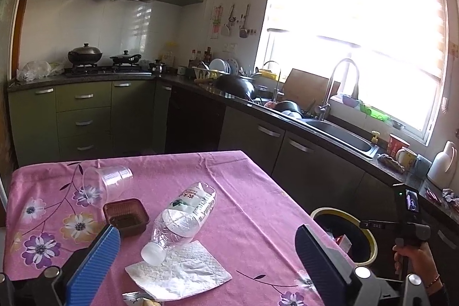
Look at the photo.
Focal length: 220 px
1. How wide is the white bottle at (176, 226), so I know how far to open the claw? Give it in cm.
6.1 centimeters.
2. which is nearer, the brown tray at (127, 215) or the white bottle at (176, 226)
The white bottle.
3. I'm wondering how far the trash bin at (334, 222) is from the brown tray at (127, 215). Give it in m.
0.577 meters.
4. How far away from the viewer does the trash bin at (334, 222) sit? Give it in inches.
22.3 inches.
